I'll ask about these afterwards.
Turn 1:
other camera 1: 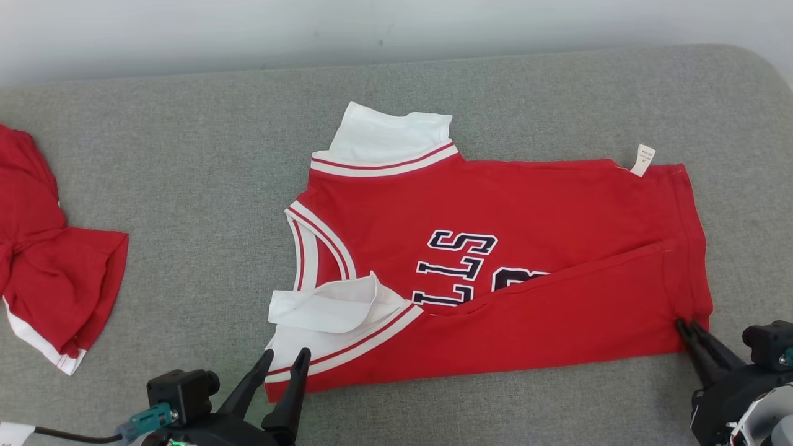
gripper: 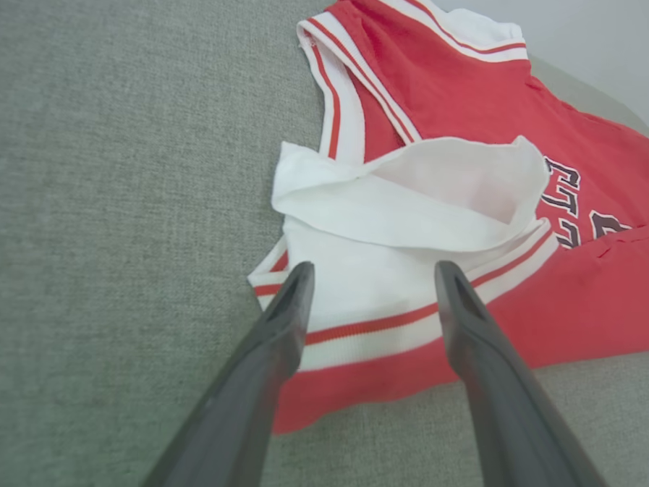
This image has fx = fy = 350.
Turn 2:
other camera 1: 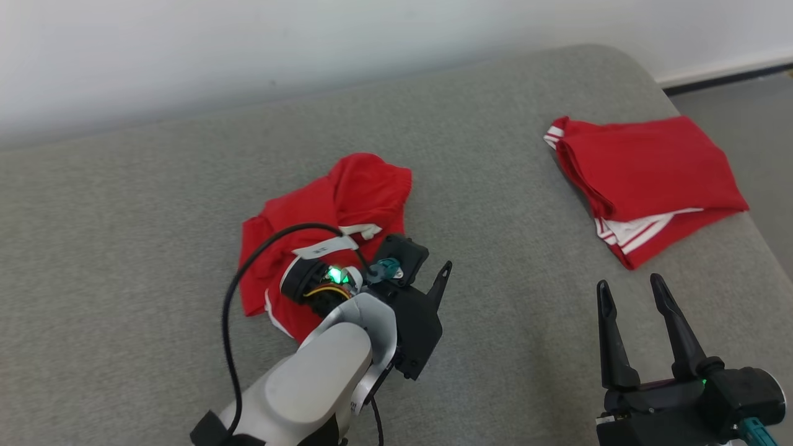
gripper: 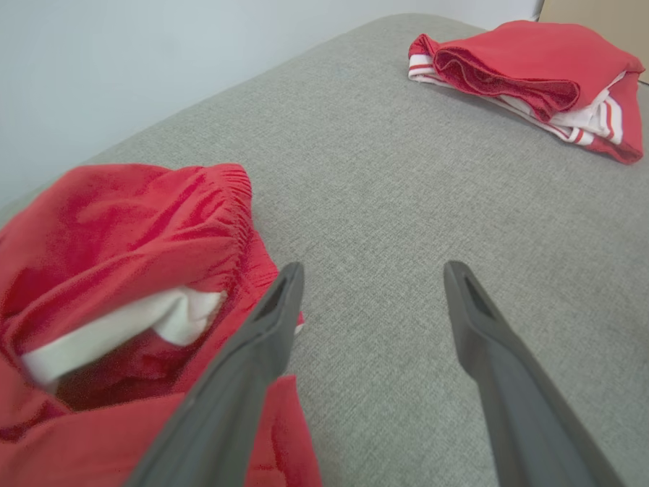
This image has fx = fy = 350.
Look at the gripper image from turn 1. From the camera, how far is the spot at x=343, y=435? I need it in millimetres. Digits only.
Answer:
119
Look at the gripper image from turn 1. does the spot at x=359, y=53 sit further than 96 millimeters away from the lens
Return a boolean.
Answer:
true
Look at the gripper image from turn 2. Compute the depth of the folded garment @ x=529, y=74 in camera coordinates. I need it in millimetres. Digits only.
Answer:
244
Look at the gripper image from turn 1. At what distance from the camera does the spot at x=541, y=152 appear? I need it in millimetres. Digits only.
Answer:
235
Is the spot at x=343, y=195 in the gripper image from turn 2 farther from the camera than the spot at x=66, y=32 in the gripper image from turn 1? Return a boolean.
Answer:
true
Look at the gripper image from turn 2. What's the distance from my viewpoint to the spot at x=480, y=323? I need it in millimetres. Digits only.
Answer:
79
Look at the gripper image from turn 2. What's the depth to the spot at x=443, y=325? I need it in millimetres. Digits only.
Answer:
161
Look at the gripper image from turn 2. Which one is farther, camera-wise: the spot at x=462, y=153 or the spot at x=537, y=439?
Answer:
spot at x=462, y=153
